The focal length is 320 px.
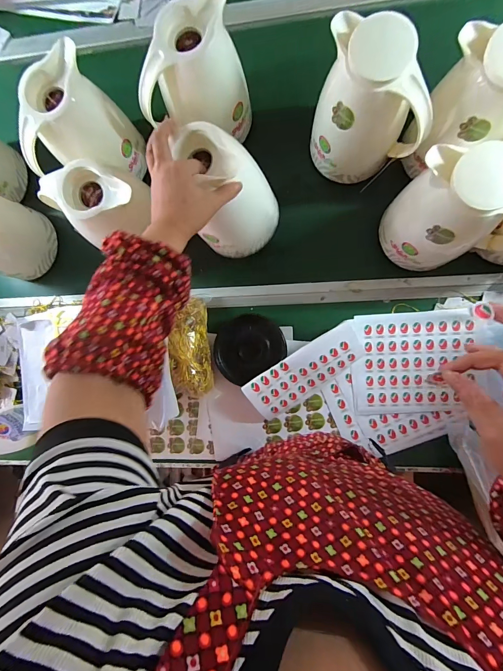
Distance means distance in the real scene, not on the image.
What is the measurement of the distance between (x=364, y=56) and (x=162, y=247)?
1.187 ft

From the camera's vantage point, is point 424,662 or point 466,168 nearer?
point 424,662

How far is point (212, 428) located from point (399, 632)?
0.480m

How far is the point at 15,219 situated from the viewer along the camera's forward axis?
593 mm

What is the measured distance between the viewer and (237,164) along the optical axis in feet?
1.600

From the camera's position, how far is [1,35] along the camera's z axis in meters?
0.685

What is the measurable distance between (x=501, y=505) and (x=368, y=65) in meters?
0.531

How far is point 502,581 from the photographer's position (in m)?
0.242

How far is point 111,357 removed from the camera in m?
0.311

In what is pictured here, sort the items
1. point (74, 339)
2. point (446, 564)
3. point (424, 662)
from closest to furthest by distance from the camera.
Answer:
point (424, 662), point (446, 564), point (74, 339)

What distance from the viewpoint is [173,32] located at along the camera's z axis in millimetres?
477

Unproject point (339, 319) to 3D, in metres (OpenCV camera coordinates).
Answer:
(0.171, -0.028, 0.633)

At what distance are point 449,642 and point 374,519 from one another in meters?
0.085

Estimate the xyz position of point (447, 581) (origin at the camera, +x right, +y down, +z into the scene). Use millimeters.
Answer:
(142, 180, 228)

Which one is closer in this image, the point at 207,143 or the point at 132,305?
the point at 132,305

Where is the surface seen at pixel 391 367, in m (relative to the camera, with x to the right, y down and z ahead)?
(0.268, 0.064, 0.619)

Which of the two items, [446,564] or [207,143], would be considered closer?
[446,564]

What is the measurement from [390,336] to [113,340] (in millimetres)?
506

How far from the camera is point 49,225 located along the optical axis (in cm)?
64.3

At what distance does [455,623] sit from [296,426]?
43.4cm

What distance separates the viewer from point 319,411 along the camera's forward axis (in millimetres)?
630

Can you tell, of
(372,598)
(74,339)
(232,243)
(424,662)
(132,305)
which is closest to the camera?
(424,662)

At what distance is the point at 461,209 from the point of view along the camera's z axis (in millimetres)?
431
